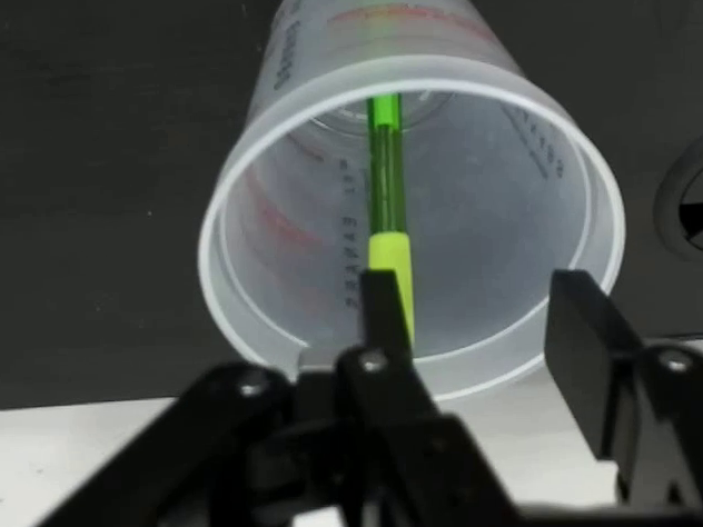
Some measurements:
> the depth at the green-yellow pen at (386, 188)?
roughly 21.3 centimeters
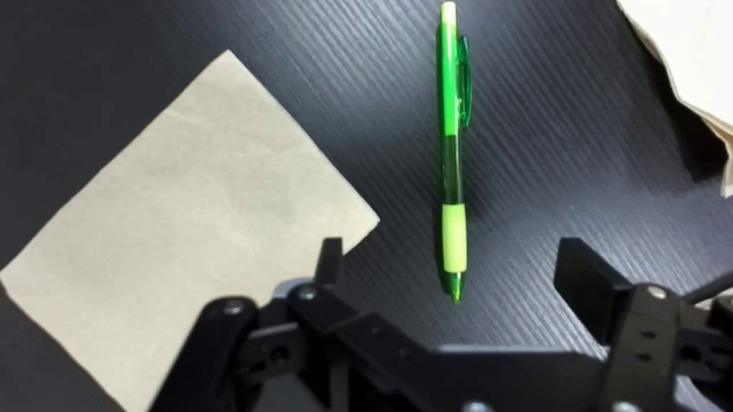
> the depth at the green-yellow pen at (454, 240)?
roughly 19.2 centimeters
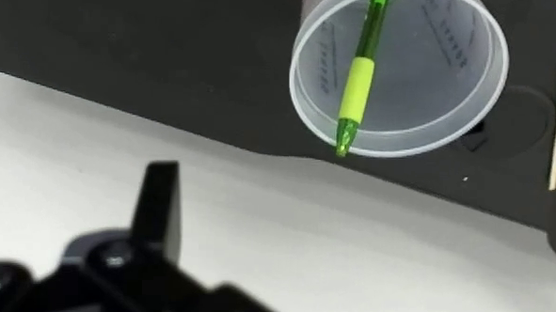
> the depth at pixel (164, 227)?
roughly 12.7 centimeters
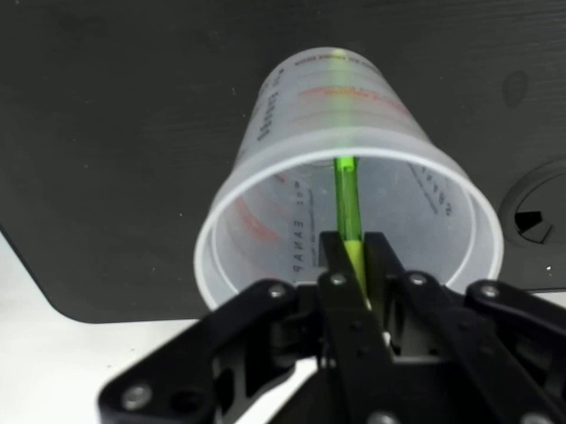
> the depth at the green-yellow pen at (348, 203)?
roughly 17.9 centimeters
